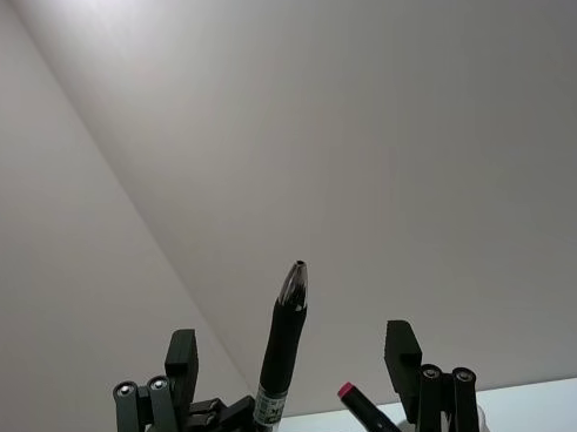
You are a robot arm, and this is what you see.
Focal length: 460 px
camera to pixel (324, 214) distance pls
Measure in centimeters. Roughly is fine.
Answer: 61cm
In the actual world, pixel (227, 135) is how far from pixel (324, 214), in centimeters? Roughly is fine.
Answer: 19cm
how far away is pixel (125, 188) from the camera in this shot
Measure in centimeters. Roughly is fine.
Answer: 101cm
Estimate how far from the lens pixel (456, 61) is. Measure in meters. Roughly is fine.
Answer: 0.40m
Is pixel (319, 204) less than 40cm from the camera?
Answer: no
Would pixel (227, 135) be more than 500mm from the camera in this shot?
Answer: yes
